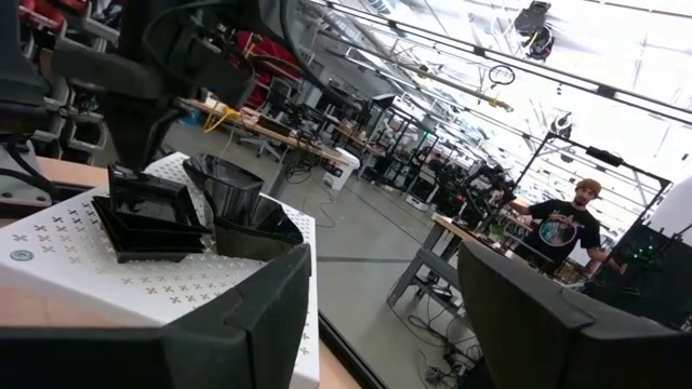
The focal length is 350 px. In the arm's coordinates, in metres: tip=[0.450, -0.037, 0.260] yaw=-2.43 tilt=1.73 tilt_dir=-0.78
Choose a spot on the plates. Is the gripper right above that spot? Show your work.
Plates: pixel (162, 216)
Going straight down, the gripper lands: below the picture
Offset right in the picture ~ -0.122 m
Offset up in the picture ~ 0.149 m
Picture right, in the arm's axes = (cos(yaw), sin(yaw)) = (cos(-2.43), sin(-2.43)) = (-0.757, -0.653)
Picture up, in the arm's axes = (-sin(yaw), cos(yaw)) = (0.653, -0.757)
Move = offset right * picture right + offset up * picture up = -0.122 * (-0.757, -0.653) + 0.149 * (0.653, -0.757) = (0.190, -0.033) m
Target = tip + move = (0.450, -0.037) + (0.190, -0.033) = (0.640, -0.070) m
Distance to move = sqrt(0.190**2 + (-0.033)**2) = 0.193 m
Lined up (within 0.02 m)? 0.193 >= 0.02, so no
